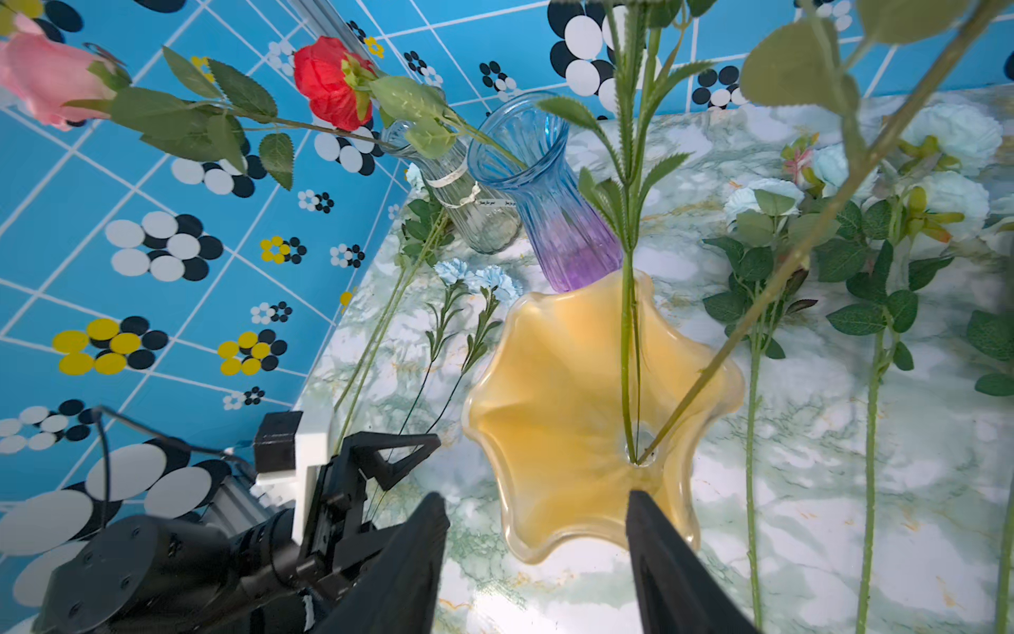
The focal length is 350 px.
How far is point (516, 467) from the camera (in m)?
0.192
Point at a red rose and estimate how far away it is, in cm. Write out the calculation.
Location: (343, 106)
Edge pixels: (314, 113), (354, 54)
Apparent size = √((354 − 314)² + (113 − 54)²) = 71 px
Physical size ≈ 6.6 cm
Distance from the camera = focal length × physical size ÷ apparent size = 350 × 6.6 ÷ 71 = 32.5 cm
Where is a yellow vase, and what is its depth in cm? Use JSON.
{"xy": [544, 415], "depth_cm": 23.9}
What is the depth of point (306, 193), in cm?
65.8
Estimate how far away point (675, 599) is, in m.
0.063
